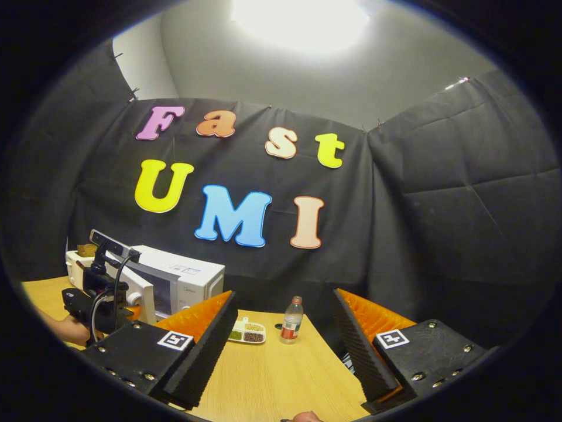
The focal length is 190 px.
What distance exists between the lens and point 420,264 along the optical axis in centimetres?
59.1

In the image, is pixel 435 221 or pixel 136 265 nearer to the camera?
pixel 136 265

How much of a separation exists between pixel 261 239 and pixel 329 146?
0.75 metres

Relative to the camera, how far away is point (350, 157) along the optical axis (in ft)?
3.48

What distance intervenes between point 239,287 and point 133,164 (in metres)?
0.98

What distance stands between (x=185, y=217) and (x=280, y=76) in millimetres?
2238

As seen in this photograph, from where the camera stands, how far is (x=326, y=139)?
3.551 ft

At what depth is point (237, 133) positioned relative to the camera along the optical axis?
98.5 cm

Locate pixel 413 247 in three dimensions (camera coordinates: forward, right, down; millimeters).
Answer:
(649, 575, 176)

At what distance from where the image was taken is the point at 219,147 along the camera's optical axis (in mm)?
944

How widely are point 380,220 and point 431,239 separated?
303mm

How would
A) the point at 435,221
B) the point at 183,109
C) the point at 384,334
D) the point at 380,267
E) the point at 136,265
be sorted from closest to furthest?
1. the point at 384,334
2. the point at 136,265
3. the point at 435,221
4. the point at 380,267
5. the point at 183,109

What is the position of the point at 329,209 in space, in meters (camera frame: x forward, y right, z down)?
(0.973, 0.261, -0.009)

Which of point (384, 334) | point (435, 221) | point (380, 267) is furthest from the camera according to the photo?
point (380, 267)

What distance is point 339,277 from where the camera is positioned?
86.9 centimetres

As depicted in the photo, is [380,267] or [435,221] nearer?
[435,221]

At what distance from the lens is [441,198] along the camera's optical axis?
1.795 ft

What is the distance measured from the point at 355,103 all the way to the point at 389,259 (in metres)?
2.35

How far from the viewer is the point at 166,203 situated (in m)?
0.82

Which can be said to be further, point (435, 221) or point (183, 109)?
point (183, 109)

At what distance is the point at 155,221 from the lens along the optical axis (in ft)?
2.64

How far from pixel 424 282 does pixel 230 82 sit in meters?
2.96

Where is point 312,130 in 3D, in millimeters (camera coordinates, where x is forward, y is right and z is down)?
(1090, 199, -584)
